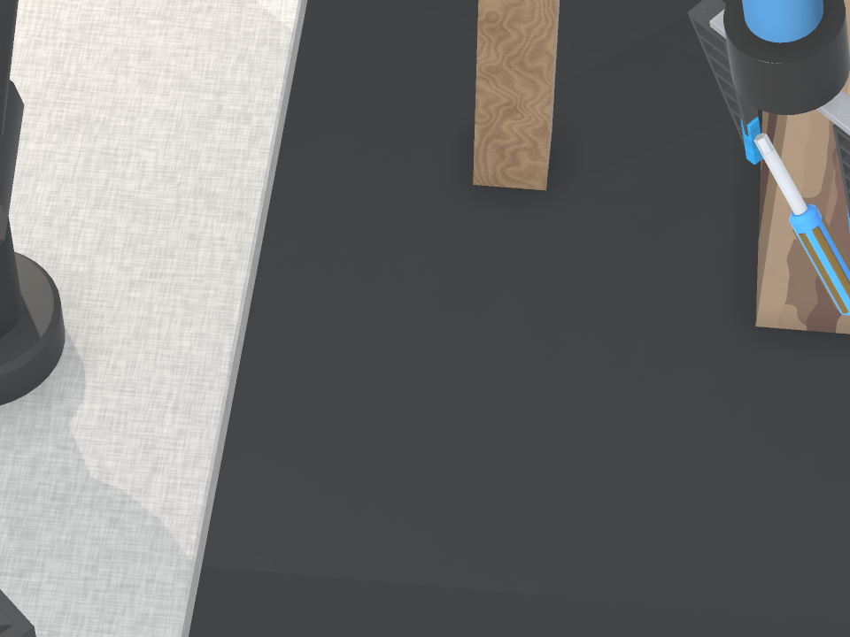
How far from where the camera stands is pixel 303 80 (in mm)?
3050

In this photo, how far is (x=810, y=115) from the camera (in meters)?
2.584

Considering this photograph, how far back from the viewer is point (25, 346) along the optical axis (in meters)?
1.660

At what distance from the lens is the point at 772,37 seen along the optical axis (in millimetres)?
1440

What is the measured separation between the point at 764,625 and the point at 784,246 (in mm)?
384

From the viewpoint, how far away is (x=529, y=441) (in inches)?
107.35

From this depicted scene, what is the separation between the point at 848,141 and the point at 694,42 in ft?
5.324

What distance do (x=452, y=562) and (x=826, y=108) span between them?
4.010 ft

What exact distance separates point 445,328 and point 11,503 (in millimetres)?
1225

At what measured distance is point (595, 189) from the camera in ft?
9.667

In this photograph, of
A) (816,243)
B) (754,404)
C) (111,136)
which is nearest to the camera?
(816,243)

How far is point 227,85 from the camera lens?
185.4 cm

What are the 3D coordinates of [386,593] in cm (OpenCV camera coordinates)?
(-3.6, 25.8, 260.9)

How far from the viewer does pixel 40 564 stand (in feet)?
5.251

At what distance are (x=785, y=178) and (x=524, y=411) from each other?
1166mm

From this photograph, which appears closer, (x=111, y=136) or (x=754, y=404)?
(x=111, y=136)

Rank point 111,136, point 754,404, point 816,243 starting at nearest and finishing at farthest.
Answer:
point 816,243 → point 111,136 → point 754,404

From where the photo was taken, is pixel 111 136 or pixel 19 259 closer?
pixel 19 259

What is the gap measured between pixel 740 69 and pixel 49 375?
482mm

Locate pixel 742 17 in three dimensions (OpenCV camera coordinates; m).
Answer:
(0.167, -0.159, 1.459)

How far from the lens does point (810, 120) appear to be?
8.494 ft

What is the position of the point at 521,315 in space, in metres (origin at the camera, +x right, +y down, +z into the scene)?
(0.099, -0.003, 2.832)
